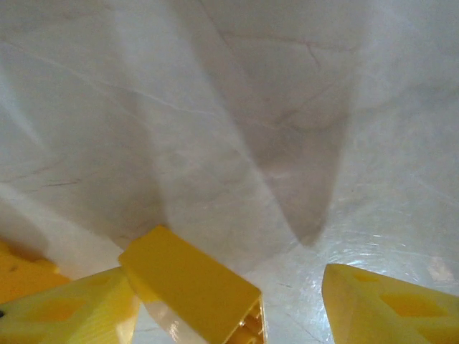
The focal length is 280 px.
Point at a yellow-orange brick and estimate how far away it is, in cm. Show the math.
Position in the image: (190, 283)
Edge pixels: (180, 317), (217, 262)
Size in pixels = √((217 - 180)² + (317 - 262)²) = 66 px
True size ≈ 1.6 cm
Depth = focal length · true size / size in pixels = 280 · 1.6 / 66 = 6.8 cm
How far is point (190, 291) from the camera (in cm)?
7.2
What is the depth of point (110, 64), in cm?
5.9
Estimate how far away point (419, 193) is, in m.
0.077
